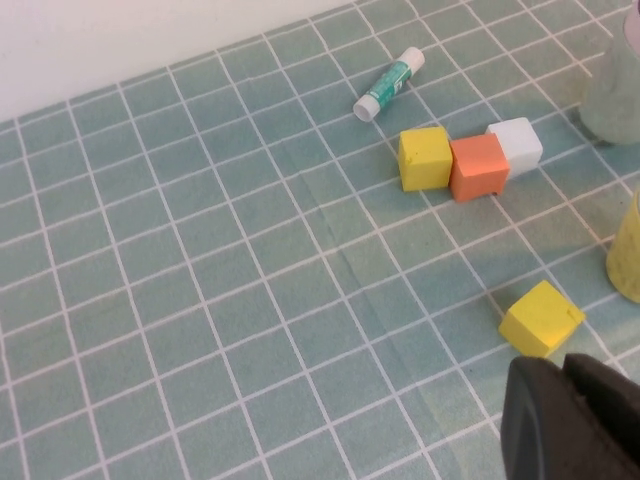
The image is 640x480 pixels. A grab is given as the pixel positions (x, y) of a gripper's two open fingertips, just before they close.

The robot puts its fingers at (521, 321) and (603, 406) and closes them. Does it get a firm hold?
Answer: No

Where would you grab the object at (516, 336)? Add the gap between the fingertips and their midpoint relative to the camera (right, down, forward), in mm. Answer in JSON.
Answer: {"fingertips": [[495, 287], [581, 374]], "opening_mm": 77, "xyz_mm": [144, 56, 410]}

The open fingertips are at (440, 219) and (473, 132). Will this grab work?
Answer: No

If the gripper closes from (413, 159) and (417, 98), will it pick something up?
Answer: No

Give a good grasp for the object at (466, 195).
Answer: [[433, 214], [458, 134]]

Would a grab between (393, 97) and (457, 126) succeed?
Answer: No

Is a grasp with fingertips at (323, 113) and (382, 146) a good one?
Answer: No

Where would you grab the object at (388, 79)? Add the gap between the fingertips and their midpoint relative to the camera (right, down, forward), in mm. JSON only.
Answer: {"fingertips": [[372, 79], [410, 99]], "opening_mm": 40, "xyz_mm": [61, -137, 532]}

